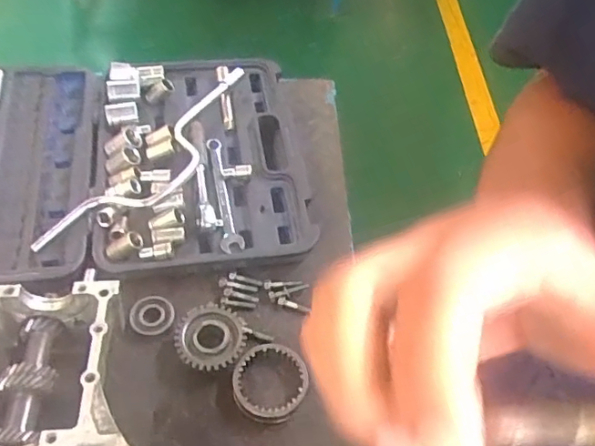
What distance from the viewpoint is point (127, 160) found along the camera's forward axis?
0.77m

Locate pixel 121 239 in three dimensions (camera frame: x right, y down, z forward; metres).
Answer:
(-0.216, 0.021, 0.687)

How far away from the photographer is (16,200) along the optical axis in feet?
2.46

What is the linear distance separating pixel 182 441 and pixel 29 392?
0.16 metres

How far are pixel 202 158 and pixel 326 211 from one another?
0.611 feet

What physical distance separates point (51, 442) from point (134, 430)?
0.14 m

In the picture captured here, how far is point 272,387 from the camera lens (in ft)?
2.04

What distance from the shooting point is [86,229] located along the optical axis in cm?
69.5

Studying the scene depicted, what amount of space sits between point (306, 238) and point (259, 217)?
82 millimetres

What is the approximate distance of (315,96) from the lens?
918mm

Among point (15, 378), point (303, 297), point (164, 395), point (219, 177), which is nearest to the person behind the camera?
point (15, 378)

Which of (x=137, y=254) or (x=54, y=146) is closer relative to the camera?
(x=137, y=254)

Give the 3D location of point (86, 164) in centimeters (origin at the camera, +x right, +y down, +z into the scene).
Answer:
(-29.9, -8.3, 78.9)

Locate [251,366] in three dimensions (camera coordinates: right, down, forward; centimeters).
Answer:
(-5.2, 16.1, 62.8)

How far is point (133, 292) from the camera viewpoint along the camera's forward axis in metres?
0.68

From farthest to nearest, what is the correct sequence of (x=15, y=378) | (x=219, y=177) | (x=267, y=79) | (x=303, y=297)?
(x=267, y=79), (x=219, y=177), (x=303, y=297), (x=15, y=378)

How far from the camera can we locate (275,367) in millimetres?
628

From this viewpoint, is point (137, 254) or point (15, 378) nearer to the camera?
point (15, 378)

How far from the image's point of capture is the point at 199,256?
0.70 metres

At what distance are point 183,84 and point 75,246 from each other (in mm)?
351

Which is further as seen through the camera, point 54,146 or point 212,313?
point 54,146

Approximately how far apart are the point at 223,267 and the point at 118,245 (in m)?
0.13

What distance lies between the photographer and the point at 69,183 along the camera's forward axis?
77.7 centimetres
